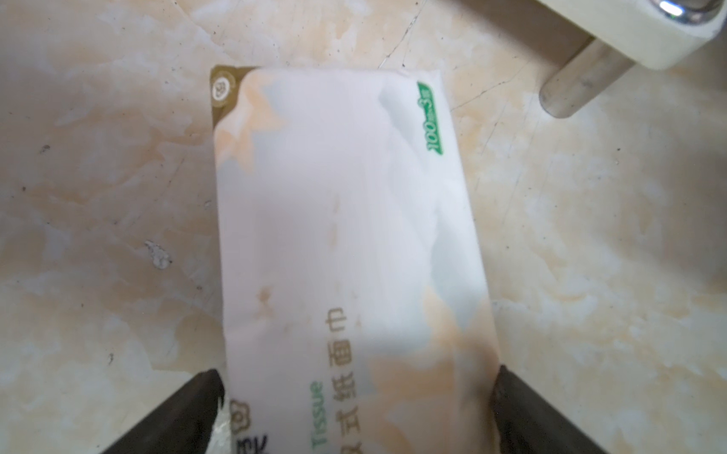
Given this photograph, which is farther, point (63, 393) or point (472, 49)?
point (472, 49)

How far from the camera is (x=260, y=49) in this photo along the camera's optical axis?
167mm

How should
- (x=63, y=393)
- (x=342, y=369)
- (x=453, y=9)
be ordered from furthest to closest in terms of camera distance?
(x=453, y=9)
(x=63, y=393)
(x=342, y=369)

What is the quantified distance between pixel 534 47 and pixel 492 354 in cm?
18.4

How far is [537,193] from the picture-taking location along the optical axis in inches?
6.47

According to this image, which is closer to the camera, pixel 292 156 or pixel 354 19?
pixel 292 156

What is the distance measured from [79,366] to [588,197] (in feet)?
0.883

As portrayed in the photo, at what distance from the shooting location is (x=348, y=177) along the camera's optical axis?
0.307 feet

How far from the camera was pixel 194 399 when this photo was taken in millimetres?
84

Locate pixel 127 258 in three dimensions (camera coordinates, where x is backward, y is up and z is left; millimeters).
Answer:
(-136, -14, 116)

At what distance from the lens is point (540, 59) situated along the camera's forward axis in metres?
0.183

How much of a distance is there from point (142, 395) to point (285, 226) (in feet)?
0.363

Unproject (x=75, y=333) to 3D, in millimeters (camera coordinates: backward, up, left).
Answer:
(-127, -46, 134)

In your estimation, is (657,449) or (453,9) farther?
(453,9)

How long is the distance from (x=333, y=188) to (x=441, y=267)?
0.042 m

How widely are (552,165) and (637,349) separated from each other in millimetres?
97

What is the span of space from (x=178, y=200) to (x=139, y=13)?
0.115 meters

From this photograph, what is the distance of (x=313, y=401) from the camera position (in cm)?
7.7

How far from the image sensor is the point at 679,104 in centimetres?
18.6

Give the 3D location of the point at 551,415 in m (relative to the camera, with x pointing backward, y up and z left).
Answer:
(-0.074, -0.044, -0.047)

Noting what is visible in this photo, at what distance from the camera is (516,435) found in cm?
8.3

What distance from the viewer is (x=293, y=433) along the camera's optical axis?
0.244 feet

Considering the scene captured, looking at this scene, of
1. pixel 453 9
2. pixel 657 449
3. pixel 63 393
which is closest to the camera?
pixel 63 393
